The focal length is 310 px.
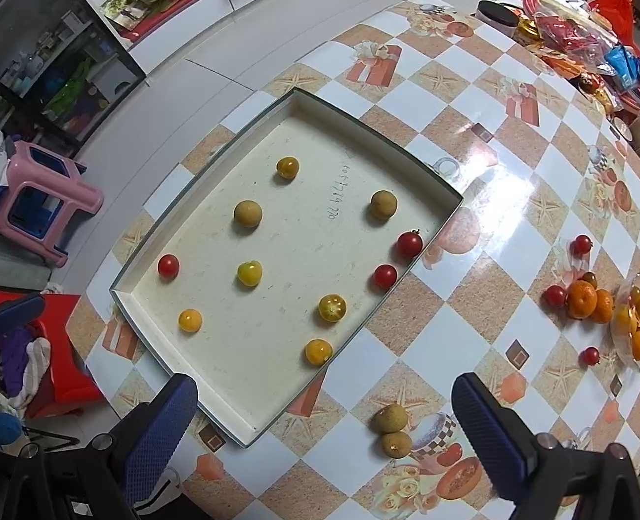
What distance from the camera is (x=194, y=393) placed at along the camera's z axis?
100 millimetres

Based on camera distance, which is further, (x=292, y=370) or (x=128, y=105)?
(x=128, y=105)

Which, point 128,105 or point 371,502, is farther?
point 128,105

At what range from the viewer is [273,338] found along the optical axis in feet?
0.861

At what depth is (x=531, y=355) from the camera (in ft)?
0.771

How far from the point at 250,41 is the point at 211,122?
523 mm

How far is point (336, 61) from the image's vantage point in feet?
1.091

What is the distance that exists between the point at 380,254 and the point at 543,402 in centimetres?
23.0

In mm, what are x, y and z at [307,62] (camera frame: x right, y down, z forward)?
(-17, -258, 335)

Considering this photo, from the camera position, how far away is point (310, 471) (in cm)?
23.3

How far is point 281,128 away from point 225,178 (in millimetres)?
83

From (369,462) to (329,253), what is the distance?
197mm

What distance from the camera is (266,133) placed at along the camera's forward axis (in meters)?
0.310

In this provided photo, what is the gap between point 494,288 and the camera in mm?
255

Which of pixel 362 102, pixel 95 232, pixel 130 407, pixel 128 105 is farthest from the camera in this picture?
pixel 128 105

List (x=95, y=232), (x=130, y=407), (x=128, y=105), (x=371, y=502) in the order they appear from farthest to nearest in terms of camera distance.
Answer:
(x=128, y=105), (x=95, y=232), (x=130, y=407), (x=371, y=502)

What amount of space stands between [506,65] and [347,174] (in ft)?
1.080

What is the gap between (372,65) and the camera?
12.98 inches

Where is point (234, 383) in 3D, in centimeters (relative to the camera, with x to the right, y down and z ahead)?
(-8.0, 11.3, 25.7)

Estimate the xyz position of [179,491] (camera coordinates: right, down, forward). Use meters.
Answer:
(-0.158, 0.249, 0.235)

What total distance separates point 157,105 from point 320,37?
2.553 ft

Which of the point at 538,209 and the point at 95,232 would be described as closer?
the point at 538,209

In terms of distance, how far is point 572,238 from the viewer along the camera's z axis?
0.256 meters
